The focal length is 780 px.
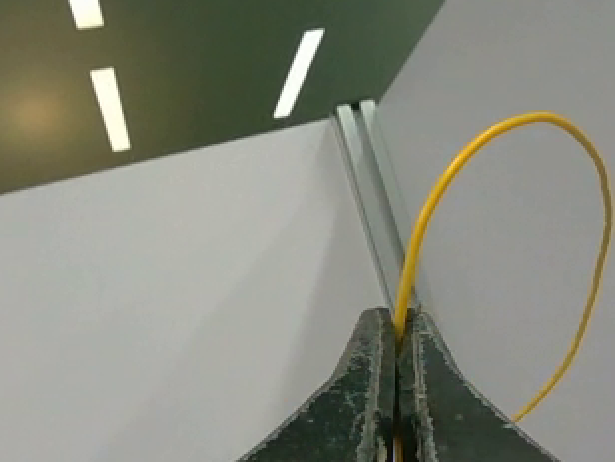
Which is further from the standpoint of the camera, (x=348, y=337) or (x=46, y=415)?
(x=348, y=337)

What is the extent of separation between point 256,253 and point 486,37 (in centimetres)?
28.7

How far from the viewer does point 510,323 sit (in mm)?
471

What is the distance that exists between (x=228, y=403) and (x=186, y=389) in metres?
0.033

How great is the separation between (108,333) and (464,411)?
536 mm

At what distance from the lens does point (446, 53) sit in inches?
18.20

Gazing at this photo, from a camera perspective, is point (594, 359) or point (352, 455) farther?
point (594, 359)

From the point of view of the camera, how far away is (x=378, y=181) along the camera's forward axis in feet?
2.074

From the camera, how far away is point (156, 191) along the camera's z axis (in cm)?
62.5

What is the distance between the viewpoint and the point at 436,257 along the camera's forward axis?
58.8cm

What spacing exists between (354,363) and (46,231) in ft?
1.742

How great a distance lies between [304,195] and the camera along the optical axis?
64.3 cm

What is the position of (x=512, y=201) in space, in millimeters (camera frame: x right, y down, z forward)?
(116, -17, 433)

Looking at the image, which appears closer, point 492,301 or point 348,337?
point 492,301

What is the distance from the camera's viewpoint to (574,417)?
41.6 cm

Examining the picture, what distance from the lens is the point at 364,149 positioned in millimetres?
635

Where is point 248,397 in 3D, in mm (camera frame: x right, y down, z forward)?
(-44, 127, 609)

